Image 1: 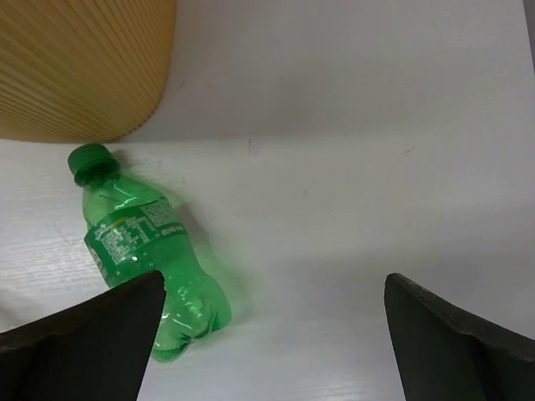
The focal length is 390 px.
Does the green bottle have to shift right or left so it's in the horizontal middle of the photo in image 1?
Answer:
right
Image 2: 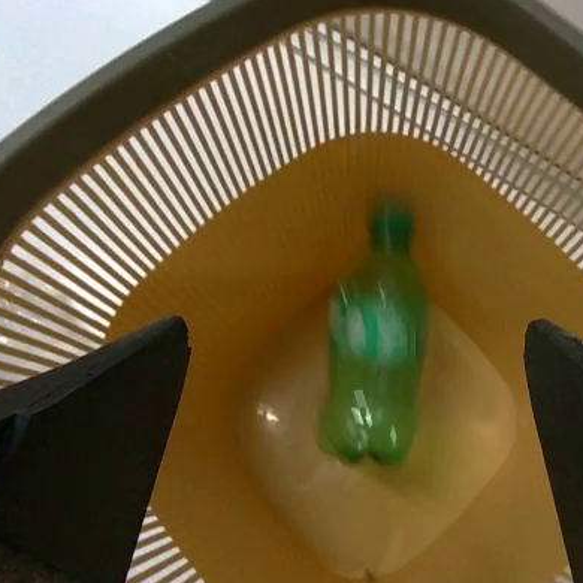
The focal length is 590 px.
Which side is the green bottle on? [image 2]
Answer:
right
